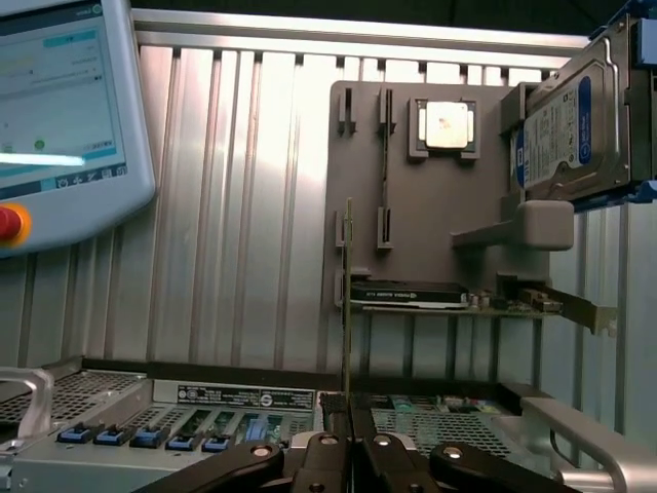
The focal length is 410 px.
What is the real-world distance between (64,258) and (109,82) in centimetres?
16.5

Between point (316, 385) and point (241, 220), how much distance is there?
0.540 ft

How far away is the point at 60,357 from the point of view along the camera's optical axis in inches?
14.38

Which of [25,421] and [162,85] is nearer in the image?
[25,421]

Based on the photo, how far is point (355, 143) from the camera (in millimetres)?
375

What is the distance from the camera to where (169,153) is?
381mm

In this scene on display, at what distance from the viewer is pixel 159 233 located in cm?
37.7

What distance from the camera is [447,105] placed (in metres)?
0.363

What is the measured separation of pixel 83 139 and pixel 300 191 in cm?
19.2

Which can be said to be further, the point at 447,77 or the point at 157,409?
the point at 447,77

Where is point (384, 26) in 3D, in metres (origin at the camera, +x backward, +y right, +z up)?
(-0.391, 0.055, 0.219)

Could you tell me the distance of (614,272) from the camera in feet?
1.243

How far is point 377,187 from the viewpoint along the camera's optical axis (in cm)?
37.1

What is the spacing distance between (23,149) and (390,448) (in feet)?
1.301

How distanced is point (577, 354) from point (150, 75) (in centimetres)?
48.3

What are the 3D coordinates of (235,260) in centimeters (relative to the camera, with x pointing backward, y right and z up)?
(-37.5, -8.5, -0.8)

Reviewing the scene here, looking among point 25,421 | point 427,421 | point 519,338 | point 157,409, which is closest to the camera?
point 25,421

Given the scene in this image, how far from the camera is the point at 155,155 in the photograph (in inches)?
14.97

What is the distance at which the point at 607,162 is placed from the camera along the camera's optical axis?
241mm

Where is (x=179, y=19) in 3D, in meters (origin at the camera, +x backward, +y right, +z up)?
(-0.387, -0.144, 0.225)

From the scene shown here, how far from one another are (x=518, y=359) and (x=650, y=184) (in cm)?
21.0

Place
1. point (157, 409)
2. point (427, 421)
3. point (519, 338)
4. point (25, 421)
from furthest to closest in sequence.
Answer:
1. point (519, 338)
2. point (157, 409)
3. point (427, 421)
4. point (25, 421)
